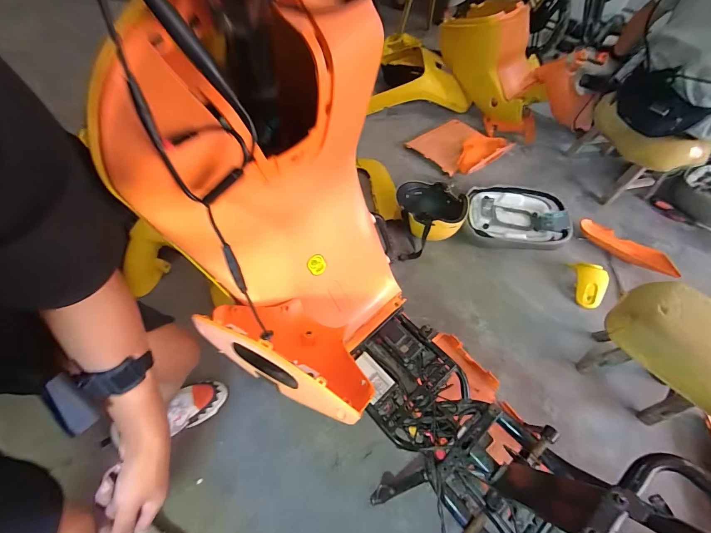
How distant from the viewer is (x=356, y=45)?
0.285 m

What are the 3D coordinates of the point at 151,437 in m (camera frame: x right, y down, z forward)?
(-0.251, 0.211, 0.411)

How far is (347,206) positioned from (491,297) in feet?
2.425

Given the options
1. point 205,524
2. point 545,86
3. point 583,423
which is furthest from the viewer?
point 545,86

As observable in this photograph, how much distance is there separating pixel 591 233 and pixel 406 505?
1116 mm

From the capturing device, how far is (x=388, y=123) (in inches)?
63.21

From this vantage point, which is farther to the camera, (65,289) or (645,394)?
(645,394)

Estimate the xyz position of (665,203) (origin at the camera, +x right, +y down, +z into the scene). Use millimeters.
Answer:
(1259, -254, 1352)

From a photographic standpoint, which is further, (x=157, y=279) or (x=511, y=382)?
(x=157, y=279)

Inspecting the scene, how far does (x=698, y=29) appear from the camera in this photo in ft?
2.866

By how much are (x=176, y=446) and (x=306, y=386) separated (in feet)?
2.101

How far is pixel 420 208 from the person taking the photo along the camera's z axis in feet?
4.156

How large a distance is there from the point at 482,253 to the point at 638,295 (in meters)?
0.525

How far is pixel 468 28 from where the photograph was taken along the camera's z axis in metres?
1.437

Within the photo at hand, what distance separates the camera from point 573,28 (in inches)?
81.31

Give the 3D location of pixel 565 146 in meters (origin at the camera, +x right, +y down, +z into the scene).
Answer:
(0.988, -0.566, 1.565)

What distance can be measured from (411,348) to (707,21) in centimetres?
112.5

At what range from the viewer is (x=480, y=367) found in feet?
3.174

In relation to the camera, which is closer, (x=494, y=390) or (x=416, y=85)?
(x=494, y=390)

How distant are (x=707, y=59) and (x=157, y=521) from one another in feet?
5.969

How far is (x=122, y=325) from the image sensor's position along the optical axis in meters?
0.408

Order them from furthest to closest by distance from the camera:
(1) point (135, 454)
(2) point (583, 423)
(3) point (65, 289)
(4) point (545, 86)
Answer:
(4) point (545, 86) > (2) point (583, 423) > (1) point (135, 454) > (3) point (65, 289)

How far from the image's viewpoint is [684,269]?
4.002ft
